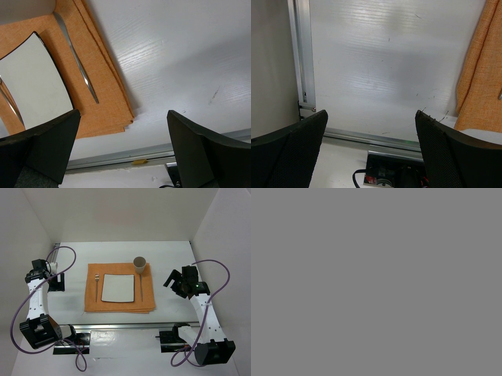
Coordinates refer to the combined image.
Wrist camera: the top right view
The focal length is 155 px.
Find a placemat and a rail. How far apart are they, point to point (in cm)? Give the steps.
Placemat: pixel (478, 78), depth ~ 23.6 cm
Rail: pixel (304, 55), depth ~ 29.0 cm
Offset in the image plane ~ 30.0 cm
Depth offset = 29.0 - 23.6 = 5.4 cm
Total distance = sqrt(offset in the image plane**2 + depth offset**2) = sqrt(30.0**2 + 5.4**2) = 30.5 cm
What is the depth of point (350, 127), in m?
0.343
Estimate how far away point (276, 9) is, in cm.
25.7
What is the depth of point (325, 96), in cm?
31.4
